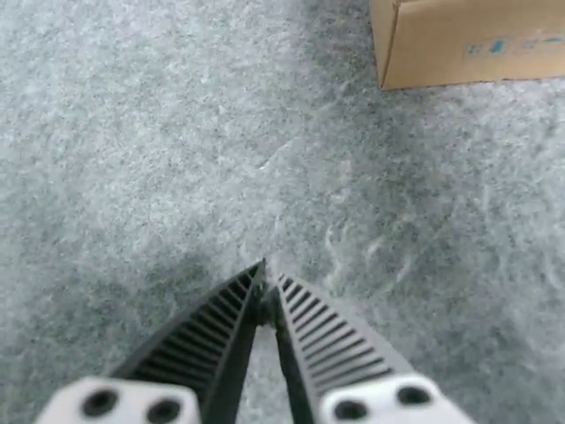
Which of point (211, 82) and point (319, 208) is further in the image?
point (211, 82)

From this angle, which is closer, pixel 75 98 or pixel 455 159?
pixel 455 159

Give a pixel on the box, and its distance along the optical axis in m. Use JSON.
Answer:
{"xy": [468, 44], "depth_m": 0.165}

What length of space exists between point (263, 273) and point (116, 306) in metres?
0.08

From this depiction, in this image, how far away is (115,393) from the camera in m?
0.07

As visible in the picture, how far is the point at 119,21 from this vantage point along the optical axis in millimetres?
228

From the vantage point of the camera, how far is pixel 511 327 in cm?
15.3

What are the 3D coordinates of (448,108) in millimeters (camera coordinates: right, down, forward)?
(78, -49, 187)

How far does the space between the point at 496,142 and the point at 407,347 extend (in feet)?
0.32

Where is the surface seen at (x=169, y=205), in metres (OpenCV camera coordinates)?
(-0.053, -0.003, 0.185)

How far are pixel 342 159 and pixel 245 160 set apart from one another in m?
0.05

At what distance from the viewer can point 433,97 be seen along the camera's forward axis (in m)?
0.19

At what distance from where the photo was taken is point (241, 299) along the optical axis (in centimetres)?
11.4

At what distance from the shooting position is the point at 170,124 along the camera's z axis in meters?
0.20

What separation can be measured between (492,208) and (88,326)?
17.9cm

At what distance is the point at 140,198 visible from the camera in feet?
0.62

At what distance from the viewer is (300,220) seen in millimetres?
176
